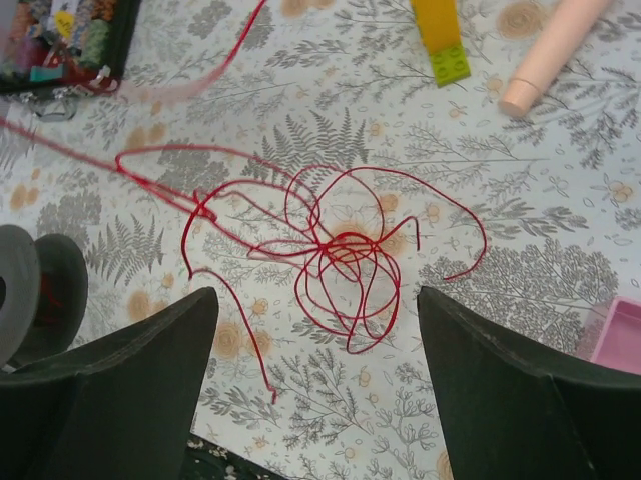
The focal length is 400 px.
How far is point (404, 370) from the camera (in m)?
0.349
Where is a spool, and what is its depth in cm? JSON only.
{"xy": [54, 299], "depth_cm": 55.5}
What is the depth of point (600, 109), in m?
0.322
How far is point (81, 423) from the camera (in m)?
0.065
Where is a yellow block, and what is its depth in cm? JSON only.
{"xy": [437, 20], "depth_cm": 34.2}
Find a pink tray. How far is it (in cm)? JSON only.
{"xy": [617, 350], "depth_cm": 28.4}
